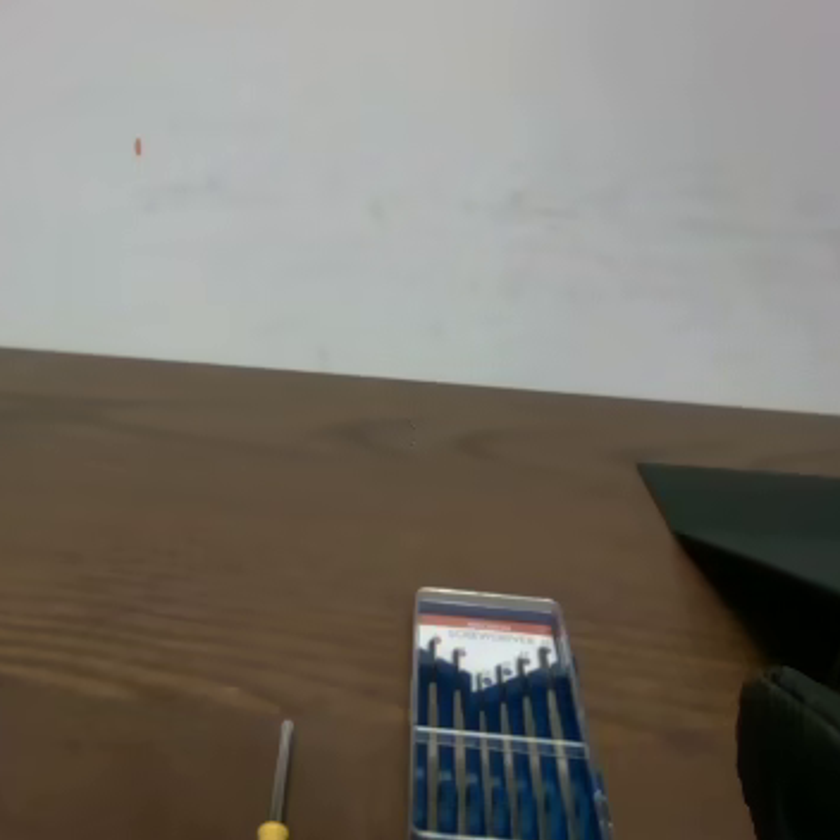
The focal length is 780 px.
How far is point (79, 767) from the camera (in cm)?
29.4
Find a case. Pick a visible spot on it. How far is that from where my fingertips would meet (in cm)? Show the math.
Where the fingertips would meet: at (358, 705), depth ≈ 9.5 cm
Case: at (497, 752), depth ≈ 29.4 cm
Ahead = object depth - fingertip depth = 29.4 - 9.5 = 19.9 cm
Right of the fingertips ≈ 5.1 cm
Down from the fingertips ≈ 8.9 cm
Total distance = √(ahead² + right² + down²) = √(19.9² + 5.1² + 8.9²) = 22.4 cm
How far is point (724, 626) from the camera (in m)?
0.39
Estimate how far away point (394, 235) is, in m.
0.58
